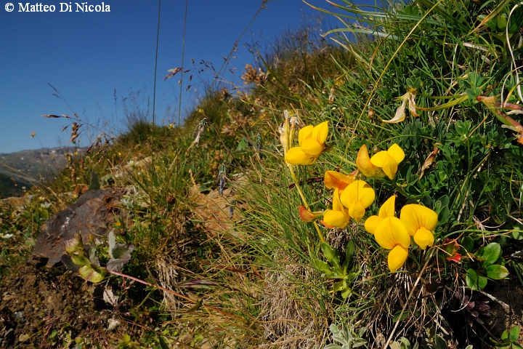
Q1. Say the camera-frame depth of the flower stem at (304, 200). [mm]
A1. 151 mm

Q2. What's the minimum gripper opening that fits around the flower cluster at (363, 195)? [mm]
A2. 44 mm

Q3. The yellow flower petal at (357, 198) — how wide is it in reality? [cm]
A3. 1.1 cm

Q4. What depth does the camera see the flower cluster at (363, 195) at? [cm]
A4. 13.2 cm

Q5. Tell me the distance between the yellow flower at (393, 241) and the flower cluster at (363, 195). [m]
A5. 0.016 m

